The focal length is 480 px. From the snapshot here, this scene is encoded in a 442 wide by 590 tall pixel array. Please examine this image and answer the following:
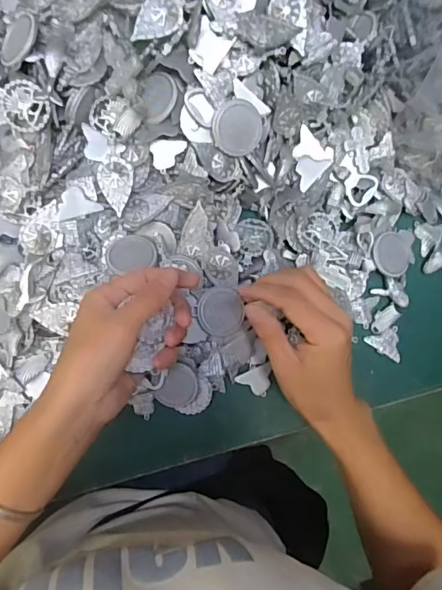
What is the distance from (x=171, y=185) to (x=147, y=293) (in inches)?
4.82

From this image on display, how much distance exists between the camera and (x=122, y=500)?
483 mm

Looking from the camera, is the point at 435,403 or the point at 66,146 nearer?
the point at 66,146

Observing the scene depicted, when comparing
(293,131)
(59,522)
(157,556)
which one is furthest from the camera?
(59,522)

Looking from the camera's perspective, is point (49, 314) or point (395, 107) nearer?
point (49, 314)

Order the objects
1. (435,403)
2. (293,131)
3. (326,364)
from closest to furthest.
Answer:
1. (326,364)
2. (293,131)
3. (435,403)

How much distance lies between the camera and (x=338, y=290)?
411 mm

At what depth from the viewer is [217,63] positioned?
357 mm

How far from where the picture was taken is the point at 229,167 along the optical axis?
1.274 feet

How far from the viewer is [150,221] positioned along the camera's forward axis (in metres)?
0.389

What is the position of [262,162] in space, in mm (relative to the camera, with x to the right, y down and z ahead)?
(35, -112, 409)

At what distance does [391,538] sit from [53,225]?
0.363 metres

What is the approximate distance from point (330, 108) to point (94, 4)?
19.7 centimetres

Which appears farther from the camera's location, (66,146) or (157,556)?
(66,146)

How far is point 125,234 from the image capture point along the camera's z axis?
39.6 centimetres

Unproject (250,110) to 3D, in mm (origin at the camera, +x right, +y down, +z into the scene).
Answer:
(23, -141, 371)

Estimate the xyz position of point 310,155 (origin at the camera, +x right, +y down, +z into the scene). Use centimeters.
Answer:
(7.7, -11.9, 41.4)

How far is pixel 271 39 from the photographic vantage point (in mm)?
350

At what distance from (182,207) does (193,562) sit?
10.34 inches

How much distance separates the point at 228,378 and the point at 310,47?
0.272 m

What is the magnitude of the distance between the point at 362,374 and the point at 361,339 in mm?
31

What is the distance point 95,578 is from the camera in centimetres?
25.5

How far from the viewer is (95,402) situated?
0.989 ft
